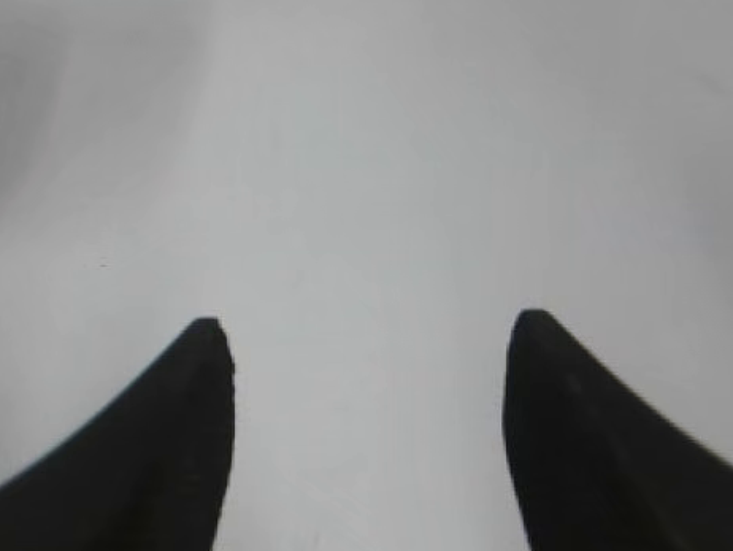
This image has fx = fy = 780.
range to pixel column 127, row 435 (centimetres) = 8.6
range to pixel column 180, row 432 (centimetres) = 9.2
pixel column 689, row 280 camera depth (centimetres) = 37.5
pixel column 416, row 234 depth (from camera) (centimetres) = 39.1
depth at pixel column 72, row 107 (centimetres) = 43.7
sensor-to-pixel column 262, row 10 distance (centimetres) = 47.8
